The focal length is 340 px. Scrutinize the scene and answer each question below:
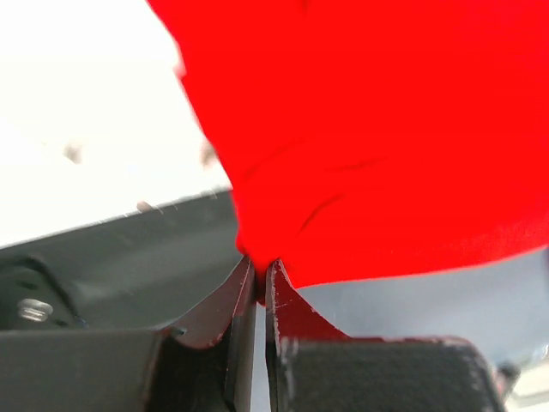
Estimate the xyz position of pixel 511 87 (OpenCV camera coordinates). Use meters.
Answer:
(0.138, -0.073, 0.197)

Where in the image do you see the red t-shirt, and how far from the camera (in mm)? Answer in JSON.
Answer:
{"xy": [369, 129], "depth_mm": 192}

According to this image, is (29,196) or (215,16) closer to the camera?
(215,16)

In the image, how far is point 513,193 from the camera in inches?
8.06

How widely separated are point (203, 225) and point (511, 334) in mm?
519

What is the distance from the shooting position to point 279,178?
188mm

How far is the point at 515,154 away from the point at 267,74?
160mm

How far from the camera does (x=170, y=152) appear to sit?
0.671 ft

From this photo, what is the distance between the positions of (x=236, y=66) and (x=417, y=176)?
0.12m

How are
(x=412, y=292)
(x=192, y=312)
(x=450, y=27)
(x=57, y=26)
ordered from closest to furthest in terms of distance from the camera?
(x=192, y=312)
(x=57, y=26)
(x=450, y=27)
(x=412, y=292)

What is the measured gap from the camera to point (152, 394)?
3.0 centimetres

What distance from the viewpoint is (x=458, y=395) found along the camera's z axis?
0.03 m

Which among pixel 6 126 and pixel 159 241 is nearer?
pixel 6 126

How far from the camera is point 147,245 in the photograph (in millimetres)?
232

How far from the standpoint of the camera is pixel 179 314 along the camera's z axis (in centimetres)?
27.6

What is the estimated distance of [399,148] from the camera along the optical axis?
195mm

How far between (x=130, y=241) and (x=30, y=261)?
0.06 m

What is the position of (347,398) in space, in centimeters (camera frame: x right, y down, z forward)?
(0.6, 1.7, 3.0)
